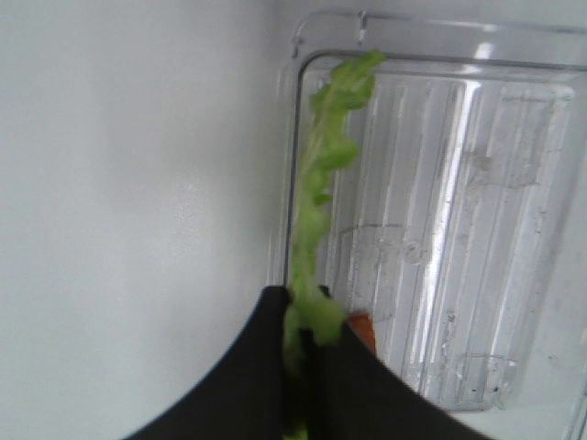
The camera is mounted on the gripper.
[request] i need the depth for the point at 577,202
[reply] about 21.6 cm
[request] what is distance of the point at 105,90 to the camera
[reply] about 17.9 cm
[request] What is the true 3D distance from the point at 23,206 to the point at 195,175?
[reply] about 7.2 cm
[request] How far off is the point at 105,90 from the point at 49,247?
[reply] about 7.3 cm
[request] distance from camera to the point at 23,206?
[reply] about 19.0 cm
